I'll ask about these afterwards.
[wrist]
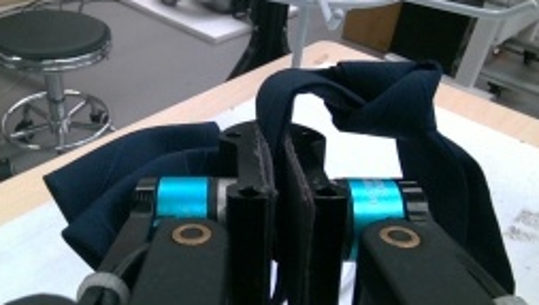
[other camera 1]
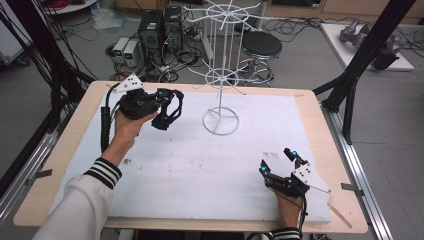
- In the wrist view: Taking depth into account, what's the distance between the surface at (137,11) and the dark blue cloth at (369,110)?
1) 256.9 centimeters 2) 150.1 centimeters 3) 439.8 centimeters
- 1) 256.9 centimeters
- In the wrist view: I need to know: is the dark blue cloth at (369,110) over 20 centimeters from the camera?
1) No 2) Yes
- 1) No
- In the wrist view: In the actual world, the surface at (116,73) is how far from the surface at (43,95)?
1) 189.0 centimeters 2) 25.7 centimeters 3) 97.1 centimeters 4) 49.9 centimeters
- 4) 49.9 centimeters
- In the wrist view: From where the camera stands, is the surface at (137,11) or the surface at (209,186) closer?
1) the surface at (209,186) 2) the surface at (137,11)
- 1) the surface at (209,186)
